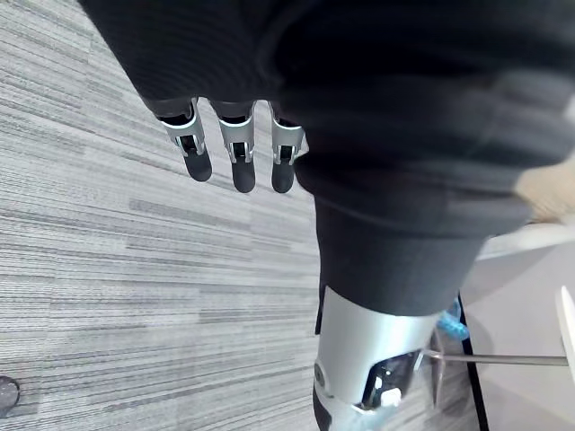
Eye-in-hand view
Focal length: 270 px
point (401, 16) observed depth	4 centimeters
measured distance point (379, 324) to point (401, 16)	6 centimeters
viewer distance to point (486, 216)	6 centimeters
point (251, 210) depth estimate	79 centimeters
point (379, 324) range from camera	7 centimeters
